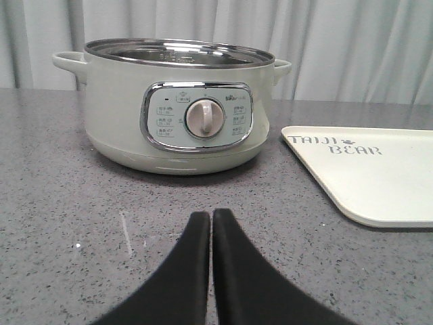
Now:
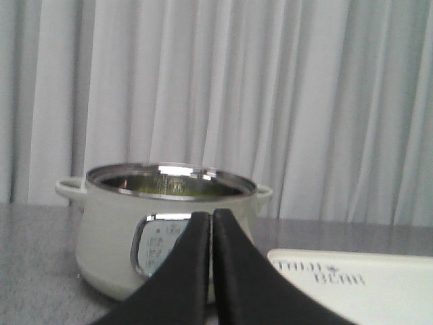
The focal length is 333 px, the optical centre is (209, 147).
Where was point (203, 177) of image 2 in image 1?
[214, 52]
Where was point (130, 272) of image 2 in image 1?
[142, 140]
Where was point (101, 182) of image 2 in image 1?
[102, 53]
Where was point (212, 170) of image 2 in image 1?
[223, 46]
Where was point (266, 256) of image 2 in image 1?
[280, 132]
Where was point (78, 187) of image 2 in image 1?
[78, 59]
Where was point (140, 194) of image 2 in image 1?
[144, 61]
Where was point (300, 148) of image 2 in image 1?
[323, 21]
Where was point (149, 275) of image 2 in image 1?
[161, 143]
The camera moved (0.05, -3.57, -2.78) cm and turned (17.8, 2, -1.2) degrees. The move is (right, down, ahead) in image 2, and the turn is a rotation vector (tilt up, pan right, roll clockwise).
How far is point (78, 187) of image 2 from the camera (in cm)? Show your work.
Same point in image 1: (78, 59)
Lens distortion: small
Without the rotation = (78, 59) rotated by (-17.8, -2, 1.2) degrees = (70, 161)
Disparity in y = 161 - 187 = -26 px
Pixels from centre = 161 - 147 = 14 px
Depth = (focal length * move down - pixels from centre * move ahead) / disparity = (333 * (-3.57) - 14 * (-2.78)) / (-26) = (-1188.81 - (-38.92)) / (-26) = -1149.89 / (-26) = 44.2 cm
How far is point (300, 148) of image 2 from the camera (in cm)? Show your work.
Same point in image 1: (323, 21)
Lens distortion: small
Without the rotation = (323, 21) rotated by (-17.8, -2, 1.2) degrees = (305, 133)
Disparity in y = 133 - 148 = -15 px
Pixels from centre = 133 - 147 = -14 px
Depth = (focal length * move down - pixels from centre * move ahead) / disparity = (333 * (-3.57) - (-14) * (-2.78)) / (-15) = (-1188.81 - 38.92) / (-15) = -1227.73 / (-15) = 81.8 cm
